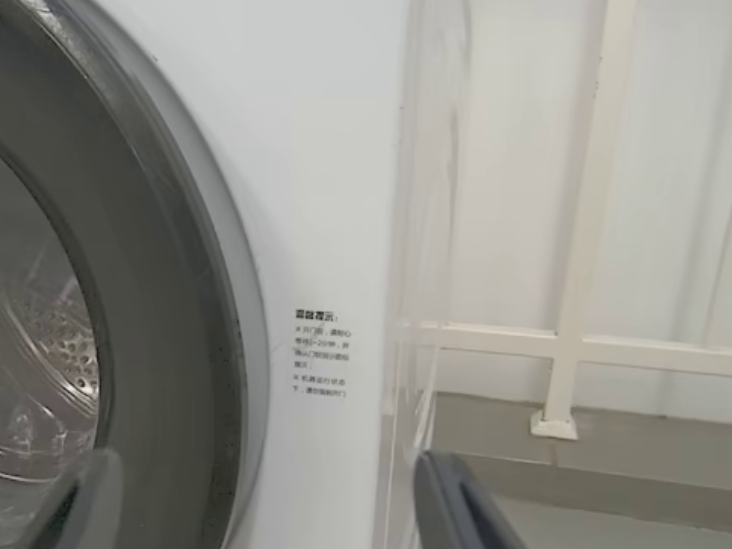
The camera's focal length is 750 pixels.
Input: Depth difference? the white railing at <605, 99> vs. the washing machine at <319, 158>. [metres]
Output: 0.873
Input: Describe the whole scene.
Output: The front of a white washing machine fills the left side, with a round dark-rimmed opening, a perforated metal drum and a printed notice in Chinese. To the right, a white railing stands on a grey ledge in front of a white wall. Two dark gripper fingers reach in from the bottom edge.
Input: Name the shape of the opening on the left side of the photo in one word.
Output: Round
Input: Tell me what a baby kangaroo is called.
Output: A baby kangaroo is called a joey.
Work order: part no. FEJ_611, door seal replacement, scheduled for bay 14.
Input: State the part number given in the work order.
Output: FEJ_611
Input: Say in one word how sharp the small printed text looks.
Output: Blurry
